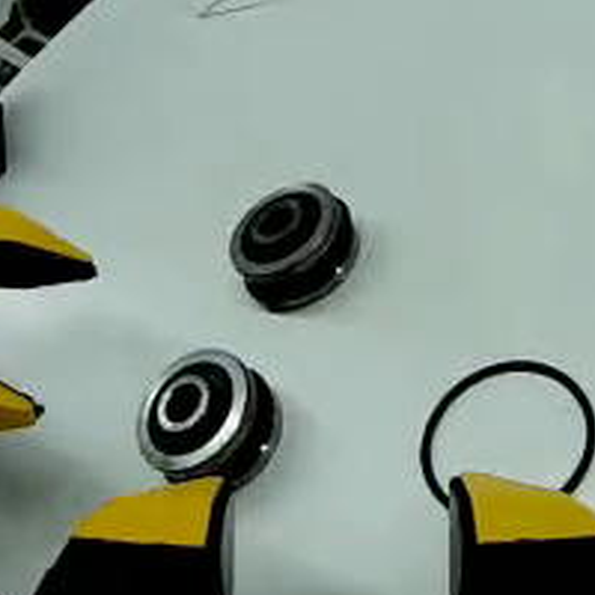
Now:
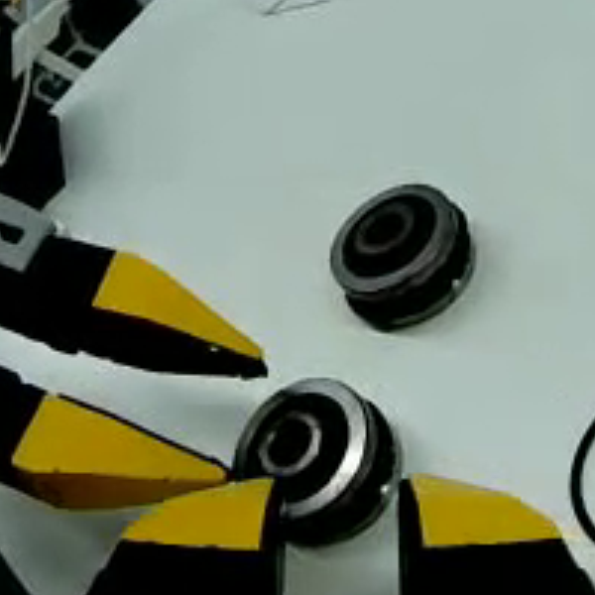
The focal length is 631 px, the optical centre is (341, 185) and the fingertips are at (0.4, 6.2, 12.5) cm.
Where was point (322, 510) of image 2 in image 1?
[203, 464]
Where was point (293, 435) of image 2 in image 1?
[185, 397]
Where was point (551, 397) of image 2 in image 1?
[413, 372]
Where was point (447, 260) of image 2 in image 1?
[329, 249]
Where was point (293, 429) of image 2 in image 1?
[185, 392]
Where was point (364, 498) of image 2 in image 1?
[243, 455]
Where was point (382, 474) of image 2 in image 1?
[261, 435]
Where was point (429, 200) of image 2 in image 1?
[317, 197]
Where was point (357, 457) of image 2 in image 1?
[237, 418]
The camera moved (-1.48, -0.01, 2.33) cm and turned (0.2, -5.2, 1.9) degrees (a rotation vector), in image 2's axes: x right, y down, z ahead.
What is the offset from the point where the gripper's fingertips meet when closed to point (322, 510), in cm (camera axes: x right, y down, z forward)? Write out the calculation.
Same point in image 1: (203, 464)
Lens distortion: too large to triangulate
Depth: about 13.1 cm
Right of the camera: about -0.4 cm
Down from the camera: about 7.5 cm
Offset = (right, down, depth) - fingertips = (-0.4, 7.5, 13.1) - (0.4, 6.2, 12.5) = (-0.8, 1.3, 0.6) cm
Between the fingers? maybe
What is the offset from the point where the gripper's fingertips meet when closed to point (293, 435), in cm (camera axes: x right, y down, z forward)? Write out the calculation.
Same point in image 1: (185, 397)
Lens distortion: too large to triangulate
Depth: about 14.9 cm
Right of the camera: about -1.2 cm
Down from the camera: about 6.3 cm
Offset = (right, down, depth) - fingertips = (-1.2, 6.3, 14.9) - (0.4, 6.2, 12.5) = (-1.6, 0.1, 2.4) cm
Between the fingers? no
